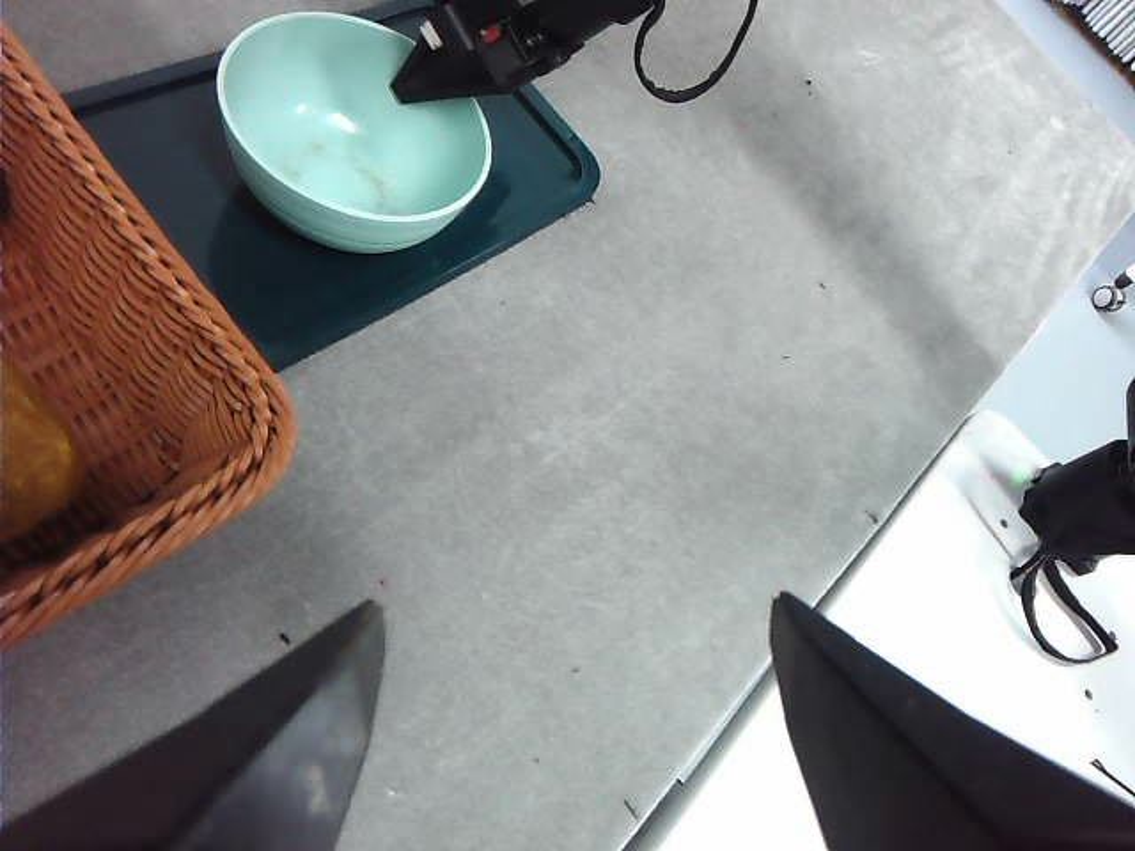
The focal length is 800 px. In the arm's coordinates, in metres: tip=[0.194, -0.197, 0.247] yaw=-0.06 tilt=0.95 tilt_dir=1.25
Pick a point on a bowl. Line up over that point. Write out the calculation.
Bowl: at (353, 133)
Where the gripper would land: (384, 800)
Offset right in the picture ≈ -0.059 m
Offset up in the picture ≈ 0.316 m
Picture right, in the arm's axes = (cos(yaw), sin(yaw)) = (cos(-0.06), sin(-0.06)) = (0.998, -0.060)
Picture up, in the arm's axes = (-sin(yaw), cos(yaw)) = (0.060, 0.998)
Move = offset right × picture right + offset up × picture up = -0.059 × (0.998, -0.060) + 0.316 × (0.060, 0.998) = (-0.040, 0.319) m
Target = tip + move = (0.194, -0.197) + (-0.040, 0.319) = (0.154, 0.122) m
Distance to move = √((-0.040)² + 0.319²) = 0.321 m
Lined up to begin with (within 0.02 m)? 0.321 ≥ 0.02, so no
